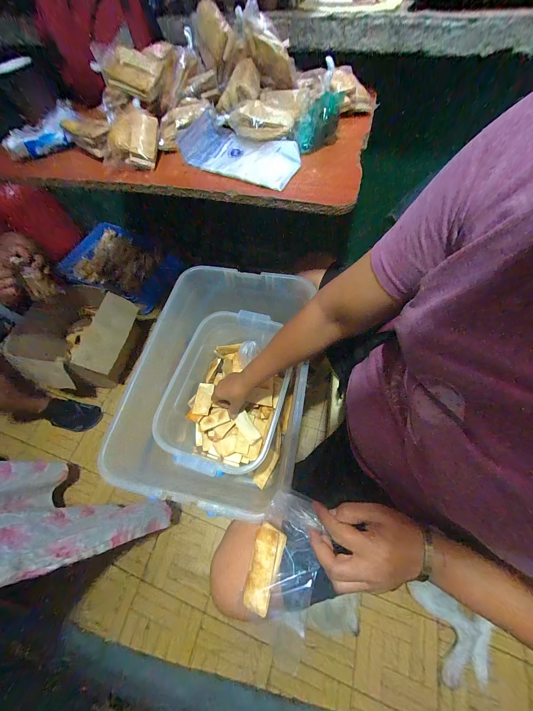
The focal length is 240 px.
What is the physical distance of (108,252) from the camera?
1149 mm

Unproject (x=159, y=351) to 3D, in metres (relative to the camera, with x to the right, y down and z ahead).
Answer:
(-0.247, -0.008, 0.547)

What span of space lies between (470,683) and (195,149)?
1401 millimetres

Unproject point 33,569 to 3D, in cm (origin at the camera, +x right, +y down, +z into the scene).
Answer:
(-34.4, 31.6, 35.2)

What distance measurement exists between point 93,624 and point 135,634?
0.426ft

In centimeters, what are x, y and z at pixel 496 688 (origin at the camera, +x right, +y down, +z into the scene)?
(60.2, 87.2, 62.2)

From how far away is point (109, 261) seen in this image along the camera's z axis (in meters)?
1.159

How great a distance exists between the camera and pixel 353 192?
1.234 ft

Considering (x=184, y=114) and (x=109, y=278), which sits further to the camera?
(x=109, y=278)

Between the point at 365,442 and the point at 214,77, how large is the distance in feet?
2.178

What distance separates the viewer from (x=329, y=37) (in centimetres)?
45.4

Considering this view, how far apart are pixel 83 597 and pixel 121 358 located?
2.566ft

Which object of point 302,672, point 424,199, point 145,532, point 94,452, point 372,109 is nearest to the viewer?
point 424,199

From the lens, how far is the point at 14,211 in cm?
110.1

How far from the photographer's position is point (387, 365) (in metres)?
0.323

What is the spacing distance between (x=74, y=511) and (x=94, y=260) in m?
1.071

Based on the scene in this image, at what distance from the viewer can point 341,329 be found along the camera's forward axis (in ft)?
1.194

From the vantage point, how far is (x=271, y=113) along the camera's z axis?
38.9 cm

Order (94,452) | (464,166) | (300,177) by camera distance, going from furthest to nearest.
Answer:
(94,452), (300,177), (464,166)

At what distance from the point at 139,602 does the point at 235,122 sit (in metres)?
1.238

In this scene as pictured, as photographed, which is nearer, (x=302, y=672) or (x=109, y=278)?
(x=302, y=672)

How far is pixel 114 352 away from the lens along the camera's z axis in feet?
2.944

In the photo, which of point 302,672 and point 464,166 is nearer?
point 464,166
